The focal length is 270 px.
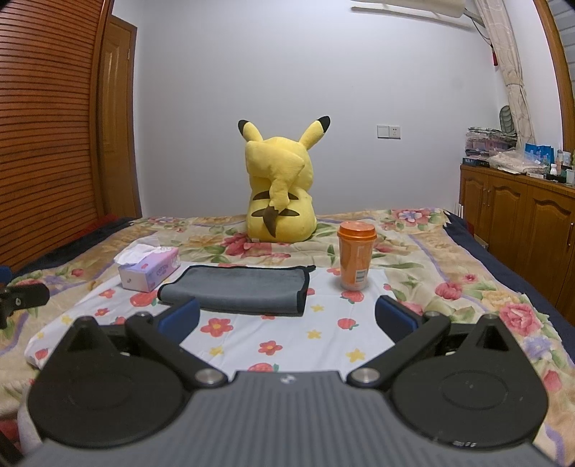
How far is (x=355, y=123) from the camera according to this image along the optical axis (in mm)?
1696

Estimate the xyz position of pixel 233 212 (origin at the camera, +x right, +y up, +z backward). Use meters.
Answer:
(-0.428, 0.179, -1.982)

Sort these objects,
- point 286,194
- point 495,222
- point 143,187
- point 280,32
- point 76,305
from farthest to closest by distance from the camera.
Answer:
point 143,187
point 280,32
point 495,222
point 286,194
point 76,305

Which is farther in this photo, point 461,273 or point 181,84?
point 181,84

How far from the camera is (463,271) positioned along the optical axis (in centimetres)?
61.9

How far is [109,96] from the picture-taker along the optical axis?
4.737 ft

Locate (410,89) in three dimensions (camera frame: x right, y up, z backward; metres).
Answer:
(0.863, 1.043, -1.555)

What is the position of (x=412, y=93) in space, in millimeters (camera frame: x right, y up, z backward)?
(878, 1017, -1560)

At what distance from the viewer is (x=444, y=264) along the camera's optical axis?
0.677 m

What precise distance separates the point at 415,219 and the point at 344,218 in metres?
0.312

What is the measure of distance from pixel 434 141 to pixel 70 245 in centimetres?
219.2

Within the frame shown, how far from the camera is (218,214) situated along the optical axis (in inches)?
78.72

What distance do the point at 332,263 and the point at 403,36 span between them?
1.848m

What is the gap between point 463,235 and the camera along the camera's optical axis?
87.9cm

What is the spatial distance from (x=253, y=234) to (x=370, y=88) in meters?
1.424

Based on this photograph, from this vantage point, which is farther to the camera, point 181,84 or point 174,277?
point 181,84

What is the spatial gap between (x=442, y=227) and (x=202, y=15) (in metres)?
2.226

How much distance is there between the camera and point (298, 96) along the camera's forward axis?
1672 mm

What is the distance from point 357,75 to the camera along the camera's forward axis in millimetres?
1581

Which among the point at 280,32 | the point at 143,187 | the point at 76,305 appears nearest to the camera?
the point at 76,305

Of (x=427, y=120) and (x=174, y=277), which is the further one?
(x=427, y=120)

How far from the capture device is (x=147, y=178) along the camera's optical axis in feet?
6.425

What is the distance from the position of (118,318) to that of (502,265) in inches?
40.49
